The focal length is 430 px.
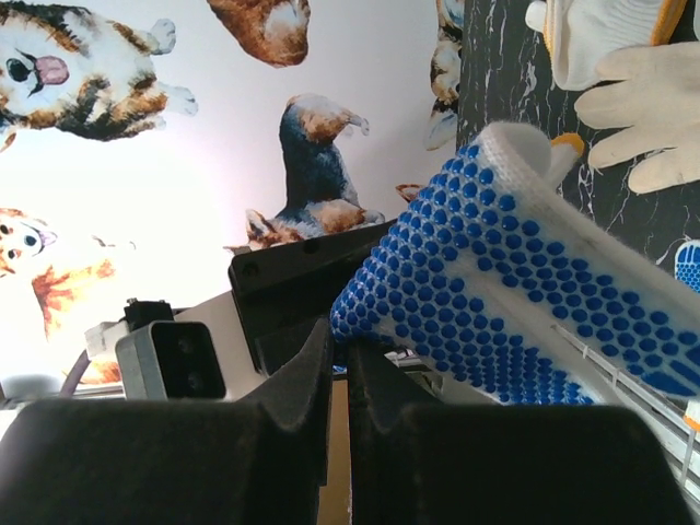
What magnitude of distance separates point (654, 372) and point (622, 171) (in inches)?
15.76

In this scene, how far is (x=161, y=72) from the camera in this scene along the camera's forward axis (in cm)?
74.2

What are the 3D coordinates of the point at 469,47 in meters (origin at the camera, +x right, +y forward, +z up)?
(0.204, 0.728, 0.376)

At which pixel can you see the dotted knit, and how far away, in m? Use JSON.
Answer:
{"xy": [514, 295], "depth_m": 0.101}

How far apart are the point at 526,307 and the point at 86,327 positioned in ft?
3.18

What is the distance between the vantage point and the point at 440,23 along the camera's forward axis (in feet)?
2.62

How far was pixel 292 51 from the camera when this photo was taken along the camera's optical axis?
0.77 m

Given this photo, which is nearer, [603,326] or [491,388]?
[603,326]

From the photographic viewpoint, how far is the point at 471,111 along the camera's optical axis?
73.6cm

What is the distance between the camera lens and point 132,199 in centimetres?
80.4

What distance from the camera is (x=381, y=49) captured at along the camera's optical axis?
79.6 cm

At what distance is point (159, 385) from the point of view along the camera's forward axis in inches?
7.19

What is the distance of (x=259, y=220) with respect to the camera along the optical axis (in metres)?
0.86

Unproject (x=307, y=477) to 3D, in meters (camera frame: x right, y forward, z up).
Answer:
(-0.006, 0.055, -0.027)

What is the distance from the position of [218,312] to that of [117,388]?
84.1cm

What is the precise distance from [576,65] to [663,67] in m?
0.11

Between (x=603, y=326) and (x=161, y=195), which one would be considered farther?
(x=161, y=195)

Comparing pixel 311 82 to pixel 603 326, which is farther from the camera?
pixel 311 82
